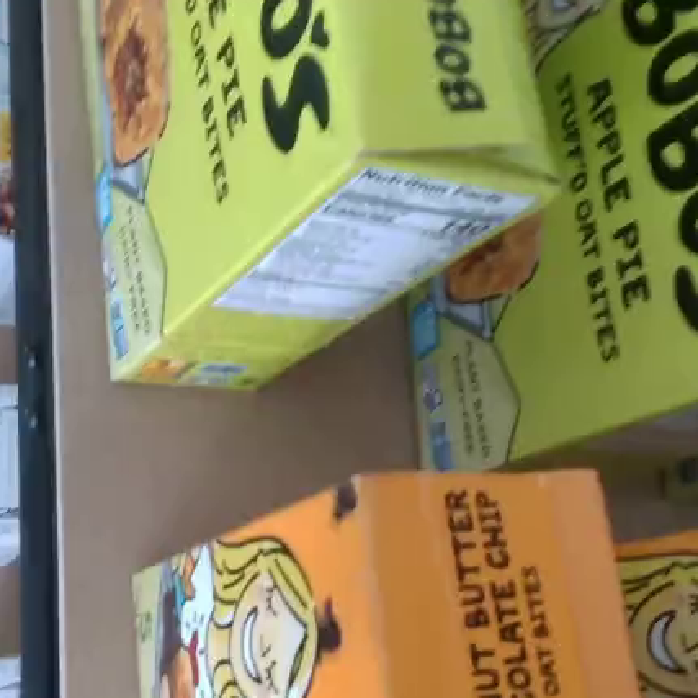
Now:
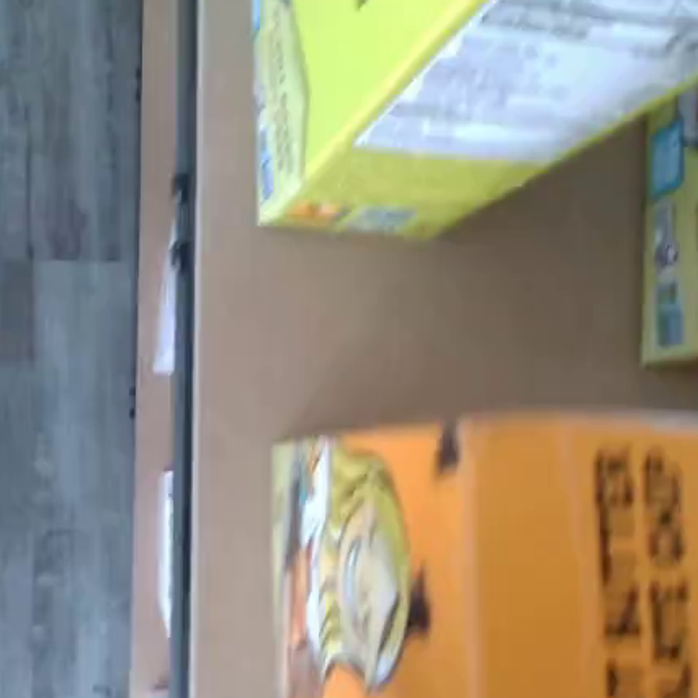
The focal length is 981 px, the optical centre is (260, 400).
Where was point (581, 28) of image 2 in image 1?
[389, 216]
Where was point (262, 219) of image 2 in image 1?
[115, 375]
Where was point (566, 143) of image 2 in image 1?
[369, 304]
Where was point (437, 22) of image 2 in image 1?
[292, 210]
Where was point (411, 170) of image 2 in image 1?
[250, 327]
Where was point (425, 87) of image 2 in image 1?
[276, 257]
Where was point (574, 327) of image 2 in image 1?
[370, 460]
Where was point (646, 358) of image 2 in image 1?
hidden
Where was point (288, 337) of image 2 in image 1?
[141, 476]
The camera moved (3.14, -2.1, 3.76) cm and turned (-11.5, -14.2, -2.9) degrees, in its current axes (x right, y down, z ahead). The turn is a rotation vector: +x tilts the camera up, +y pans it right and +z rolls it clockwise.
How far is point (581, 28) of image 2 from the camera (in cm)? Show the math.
In image 1: (389, 216)
Lens distortion: small
Corrected for the turn = (389, 216) rotated by (11.5, 14.2, 2.9) degrees = (684, -7)
Disparity in x = 684 − 581 = 103 px
Pixels from centre = 684 − 260 = 424 px
Depth = (focal length × move right − pixels from centre × move ahead) ÷ disparity = (981 × 3.14 − 424 × 3.76) ÷ 103 = (3080.34 − 1594.24) ÷ 103 = 1486.1 ÷ 103 = 14.4 cm
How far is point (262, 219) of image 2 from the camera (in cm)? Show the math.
In image 1: (115, 375)
Lens distortion: small
Corrected for the turn = (115, 375) rotated by (11.5, 14.2, 2.9) degrees = (366, 173)
Disparity in x = 366 − 262 = 104 px
Pixels from centre = 366 − 260 = 106 px
Depth = (focal length × move right − pixels from centre × move ahead) ÷ disparity = (981 × 3.14 − 106 × 3.76) ÷ 104 = (3080.34 − 398.56) ÷ 104 = 2681.78 ÷ 104 = 25.8 cm
